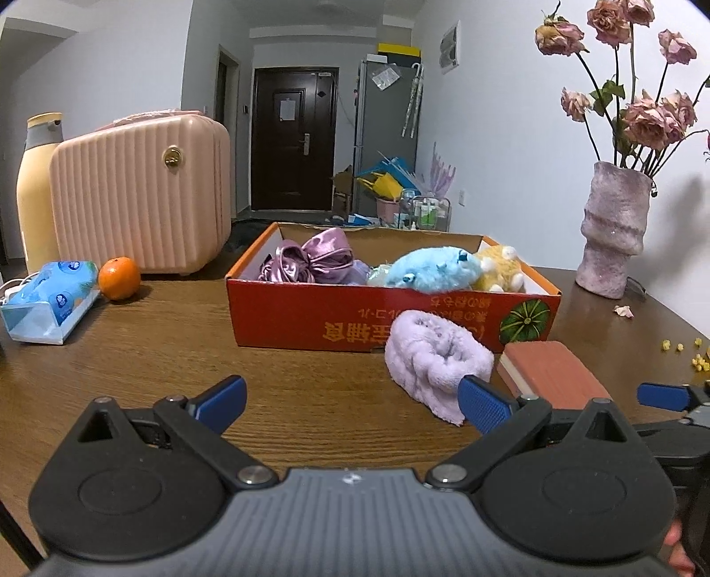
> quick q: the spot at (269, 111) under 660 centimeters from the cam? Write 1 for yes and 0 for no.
1
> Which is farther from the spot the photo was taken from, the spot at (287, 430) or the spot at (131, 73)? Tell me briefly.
The spot at (131, 73) is further away.
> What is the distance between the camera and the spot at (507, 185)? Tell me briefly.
Maybe 126 centimeters.
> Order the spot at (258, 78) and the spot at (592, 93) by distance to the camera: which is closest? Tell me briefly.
Going with the spot at (592, 93).
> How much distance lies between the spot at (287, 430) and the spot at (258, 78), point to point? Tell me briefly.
It comes to 495 centimeters.
